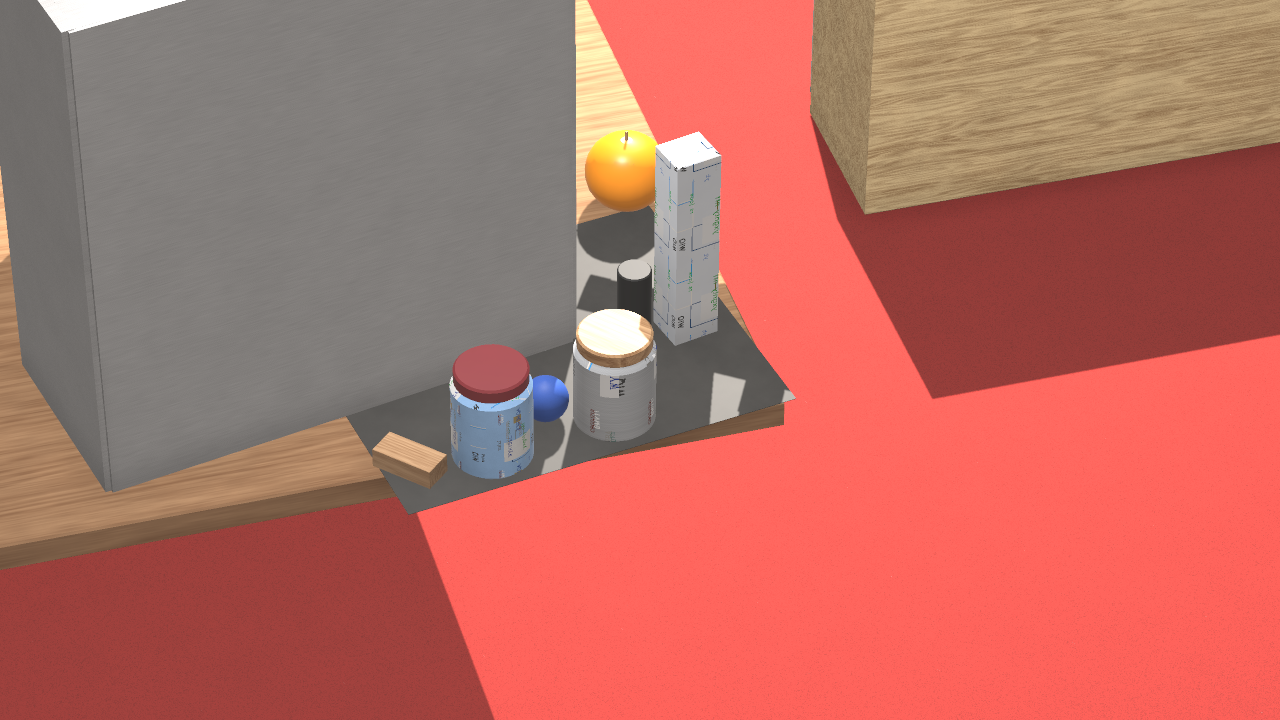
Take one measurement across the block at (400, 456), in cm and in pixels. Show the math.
Actual size ≈ 6.7 cm
Opposite edges: (375, 446), (443, 473)
Size in the image = √((443 − 375)² + (473 − 446)²) = 73 px
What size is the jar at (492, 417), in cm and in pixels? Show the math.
Actual size ≈ 12.0 cm
Opposite edges: (492, 344), (492, 478)
Size in the image = 478 − 344 = 134 px
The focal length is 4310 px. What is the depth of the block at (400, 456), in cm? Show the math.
Depth = focal length × actual size / size in the image = 4310 × 6.7 / 73 = 395.6 cm
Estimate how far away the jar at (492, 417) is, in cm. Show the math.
Depth = focal length × actual size / size in the image = 4310 × 12.0 / 134 = 386.0 cm
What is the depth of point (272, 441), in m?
3.893
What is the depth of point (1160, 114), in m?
5.185
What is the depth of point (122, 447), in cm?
381.1
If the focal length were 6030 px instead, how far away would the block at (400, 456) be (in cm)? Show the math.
Depth = focal length × actual size / size in the image = 6030 × 6.7 / 73 = 553.4 cm
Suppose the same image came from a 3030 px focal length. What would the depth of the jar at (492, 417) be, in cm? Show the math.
Depth = focal length × actual size / size in the image = 3030 × 12.0 / 134 = 271.3 cm
